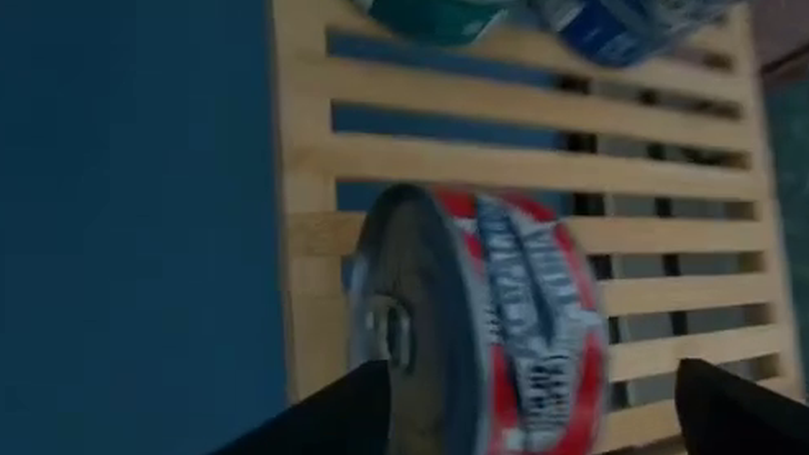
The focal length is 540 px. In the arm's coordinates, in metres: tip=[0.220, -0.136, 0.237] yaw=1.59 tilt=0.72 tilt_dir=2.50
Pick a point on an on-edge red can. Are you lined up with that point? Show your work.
On-edge red can: at (488, 370)
Going straight down, the gripper lands at: (533, 382)
Gap right in the picture ≈ -0.013 m
Gap up in the picture ≈ 0.002 m
Picture right, in the arm's axes = (cos(yaw), sin(yaw)) = (cos(1.59), sin(1.59)) = (-0.019, 1.000)
Picture up, in the arm's axes = (-sin(yaw), cos(yaw)) = (-1.000, -0.019)
Move = gap right × picture right + gap up × picture up = -0.013 × (-0.019, 1.000) + 0.002 × (-1.000, -0.019) = (-0.002, -0.013) m
Target = tip + move = (0.220, -0.136) + (-0.002, -0.013) = (0.218, -0.149) m
Distance to move = √((-0.002)² + (-0.013)²) = 0.013 m
Lined up (within 0.02 m)? 0.013 < 0.02, so yes
